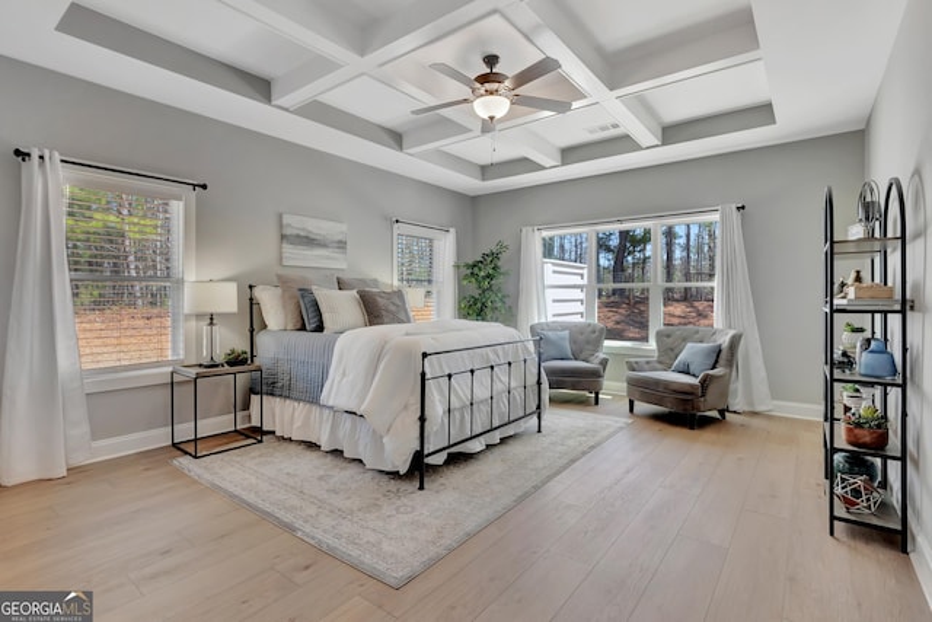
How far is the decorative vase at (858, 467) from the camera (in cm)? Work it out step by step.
Edge pixels: (833, 464), (877, 469)
Actual span: about 23.4 cm
Span in pixels = sqrt((877 - 833)^2 + (469 - 464)^2) = 44 px
Focal length: about 470 px
Depth = focal length * actual span / span in pixels = 470 * 23.4 / 44 = 250.0 cm
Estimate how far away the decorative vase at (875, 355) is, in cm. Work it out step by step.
Edge pixels: (877, 338), (877, 378)
Actual span: about 19.6 cm
Span in pixels = 378 - 338 = 40 px
Depth = focal length * actual span / span in pixels = 470 * 19.6 / 40 = 230.3 cm
